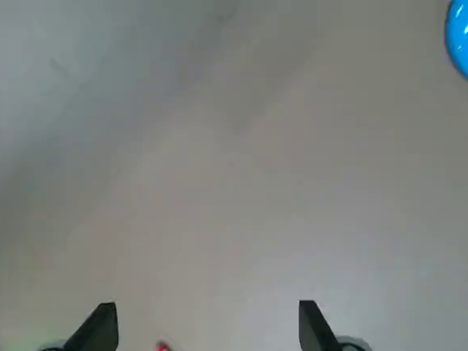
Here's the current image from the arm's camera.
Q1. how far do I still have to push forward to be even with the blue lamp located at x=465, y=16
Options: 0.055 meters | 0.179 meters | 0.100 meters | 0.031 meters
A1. 0.179 meters

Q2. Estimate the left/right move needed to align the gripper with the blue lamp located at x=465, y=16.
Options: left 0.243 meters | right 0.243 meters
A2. right 0.243 meters

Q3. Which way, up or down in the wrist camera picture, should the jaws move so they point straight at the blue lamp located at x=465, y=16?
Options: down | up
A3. up

